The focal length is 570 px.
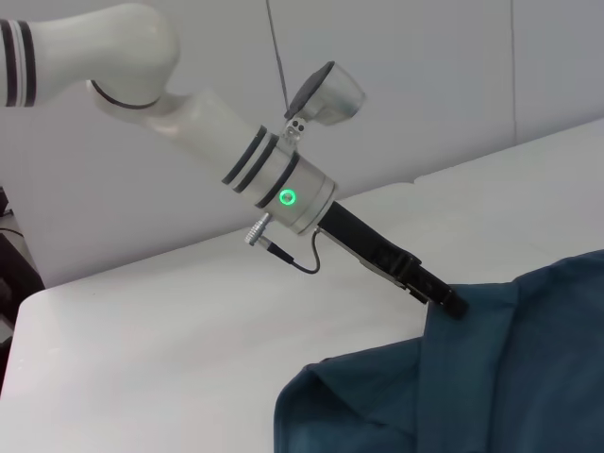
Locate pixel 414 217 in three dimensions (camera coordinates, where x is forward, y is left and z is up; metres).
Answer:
(0.788, -0.148, 0.015)

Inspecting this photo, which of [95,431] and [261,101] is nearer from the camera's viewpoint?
[95,431]

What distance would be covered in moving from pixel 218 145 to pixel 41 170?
1.264ft

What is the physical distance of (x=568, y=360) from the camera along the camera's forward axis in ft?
1.55

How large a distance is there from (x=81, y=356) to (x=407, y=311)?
35.3 centimetres

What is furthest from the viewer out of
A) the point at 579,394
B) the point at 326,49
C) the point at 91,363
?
the point at 326,49

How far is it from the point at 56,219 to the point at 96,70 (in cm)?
42.0

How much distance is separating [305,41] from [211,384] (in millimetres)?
485

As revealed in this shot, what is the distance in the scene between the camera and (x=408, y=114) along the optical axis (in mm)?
893

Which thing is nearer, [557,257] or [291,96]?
[557,257]

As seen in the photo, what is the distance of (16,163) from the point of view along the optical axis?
2.421 ft

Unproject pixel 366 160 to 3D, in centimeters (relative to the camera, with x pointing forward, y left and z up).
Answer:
(90.3, -9.4, 10.6)

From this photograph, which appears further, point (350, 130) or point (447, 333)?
point (350, 130)

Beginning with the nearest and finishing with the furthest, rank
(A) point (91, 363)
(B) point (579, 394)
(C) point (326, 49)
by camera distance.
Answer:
1. (B) point (579, 394)
2. (A) point (91, 363)
3. (C) point (326, 49)

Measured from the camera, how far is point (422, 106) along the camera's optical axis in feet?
2.94

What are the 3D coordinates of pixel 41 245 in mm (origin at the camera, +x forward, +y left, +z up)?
(789, 362, -24)

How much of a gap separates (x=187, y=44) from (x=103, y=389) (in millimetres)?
436

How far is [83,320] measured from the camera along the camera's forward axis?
694mm

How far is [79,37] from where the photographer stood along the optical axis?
15.95 inches

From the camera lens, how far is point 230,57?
0.77m

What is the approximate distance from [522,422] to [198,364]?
305 mm

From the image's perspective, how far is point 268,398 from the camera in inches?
20.00

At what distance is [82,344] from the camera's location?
0.65 meters
